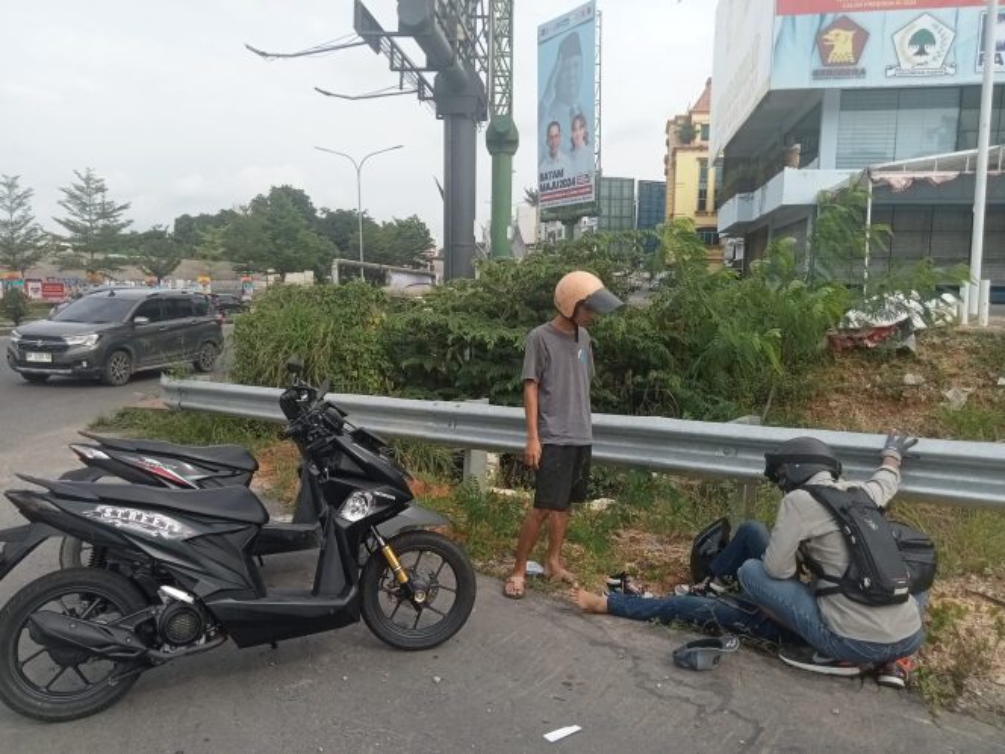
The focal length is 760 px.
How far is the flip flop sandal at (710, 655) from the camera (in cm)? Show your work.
Edges: (672, 657), (739, 647)
Real size across the line of sight ≈ 29.9 cm
Apparent size = √((739 - 672)² + (657 - 647)²) = 68 px
Distance = focal length · real size / apparent size = 760 · 29.9 / 68 = 334.2 cm
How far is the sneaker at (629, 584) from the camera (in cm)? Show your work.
Edges: (605, 584), (653, 593)
Real size across the line of sight ≈ 25.7 cm
Apparent size = √((653 - 605)² + (593 - 584)²) = 49 px
Distance = focal length · real size / apparent size = 760 · 25.7 / 49 = 398.6 cm
